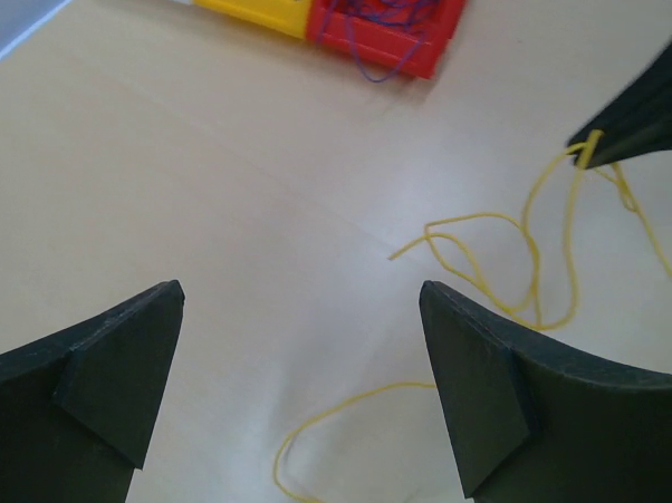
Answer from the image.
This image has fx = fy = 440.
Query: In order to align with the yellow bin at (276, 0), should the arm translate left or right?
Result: left
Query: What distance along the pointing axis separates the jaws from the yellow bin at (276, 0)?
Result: 322 mm
